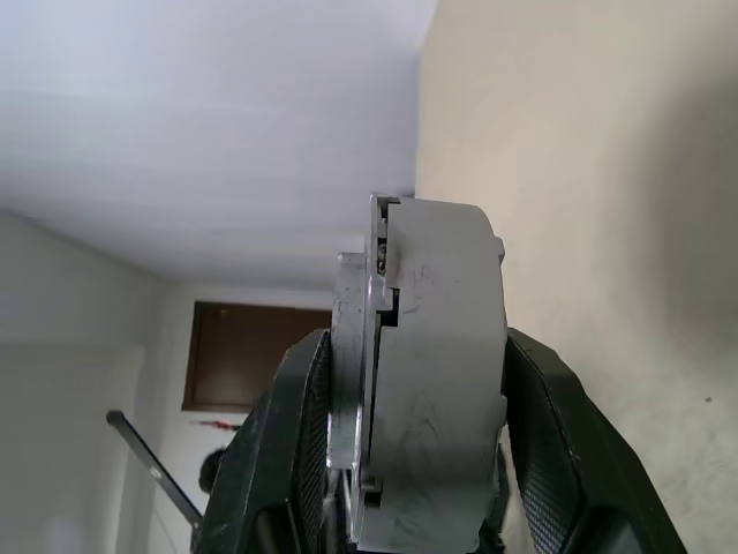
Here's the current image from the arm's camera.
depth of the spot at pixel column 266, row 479 about 6.2 cm
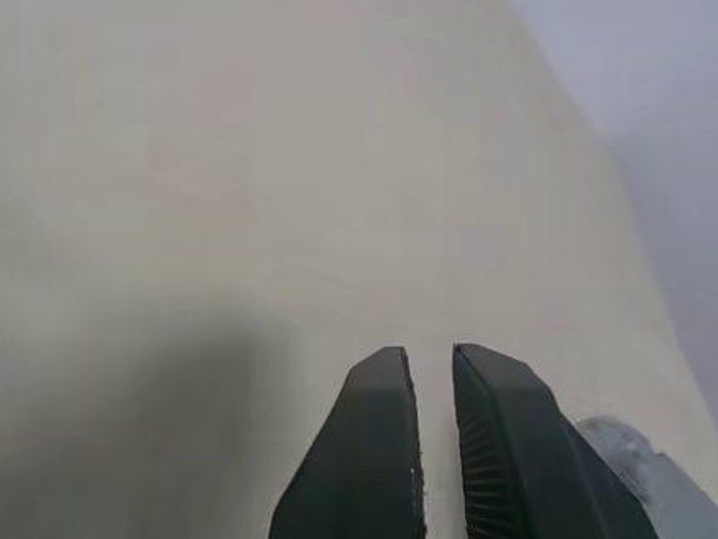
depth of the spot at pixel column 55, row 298 about 9.9 cm
